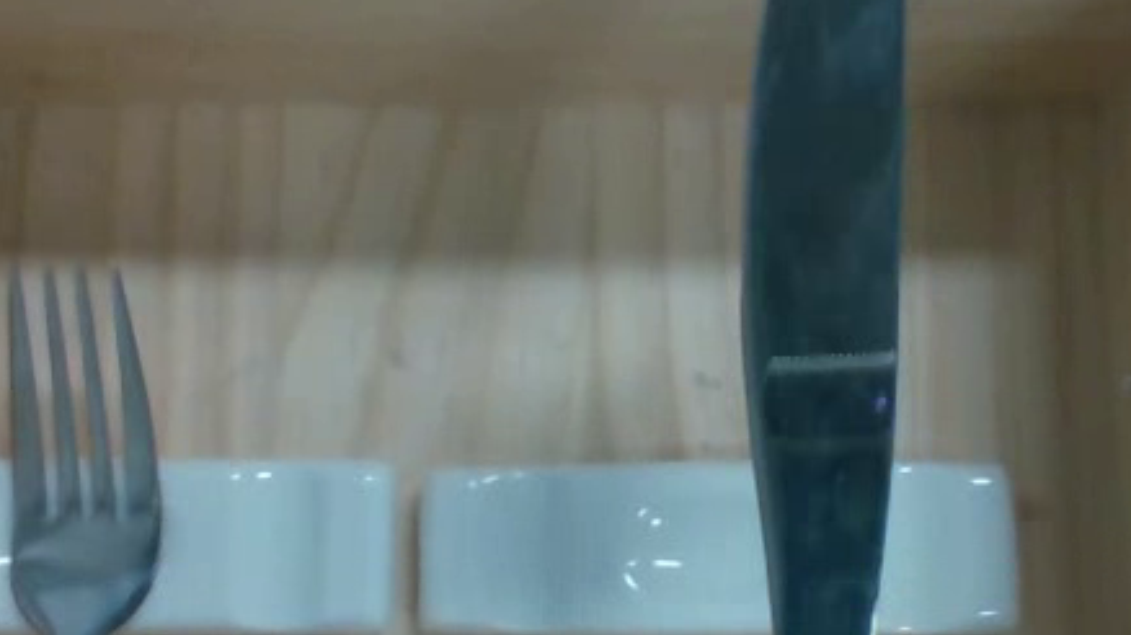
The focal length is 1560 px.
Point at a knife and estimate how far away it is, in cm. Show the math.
Position in the image: (827, 107)
Opposite edges: (745, 283), (897, 287)
Apparent span = √((897 − 745)² + (287 − 283)²) = 152 px
Physical span ≈ 1.7 cm
Distance = focal length × physical span / apparent span = 1560 × 1.7 / 152 = 17.4 cm
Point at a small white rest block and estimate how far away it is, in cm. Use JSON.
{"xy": [608, 551], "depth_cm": 29.6}
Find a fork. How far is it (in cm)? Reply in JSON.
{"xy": [81, 545], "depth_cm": 29.5}
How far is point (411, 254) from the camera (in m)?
0.317
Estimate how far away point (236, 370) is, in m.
0.314
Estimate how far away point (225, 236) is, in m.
0.318
